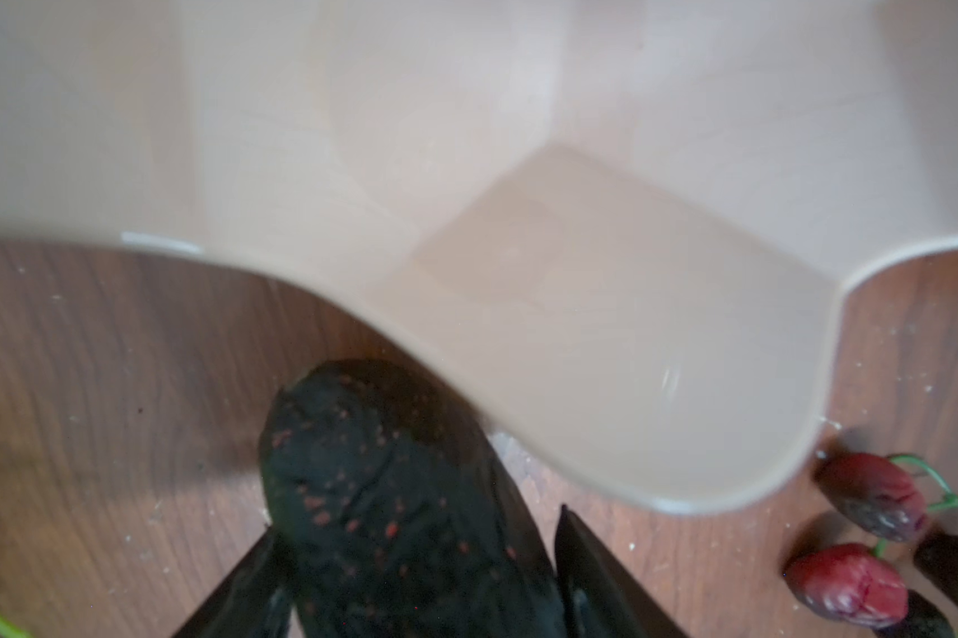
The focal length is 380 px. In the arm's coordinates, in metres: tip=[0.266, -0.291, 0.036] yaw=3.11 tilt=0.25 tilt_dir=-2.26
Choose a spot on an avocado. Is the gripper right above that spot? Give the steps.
Avocado: pixel (365, 442)
Where the gripper would land: (412, 466)
Error right in the picture ≈ -0.014 m
Error up in the picture ≈ 0.035 m
Picture right, in the arm's axes = (cos(yaw), sin(yaw)) = (cos(3.11), sin(3.11)) = (-1.000, 0.032)
Picture up, in the arm's axes = (-sin(yaw), cos(yaw)) = (-0.032, -1.000)
Move = error right × picture right + error up × picture up = -0.014 × (-1.000, 0.032) + 0.035 × (-0.032, -1.000) = (0.013, -0.035) m
Goal = tip + move = (0.266, -0.291) + (0.013, -0.035) = (0.279, -0.326) m
Distance to move = √(0.013² + (-0.035)²) = 0.037 m
Lined up (within 0.02 m)? 0.037 ≥ 0.02, so no
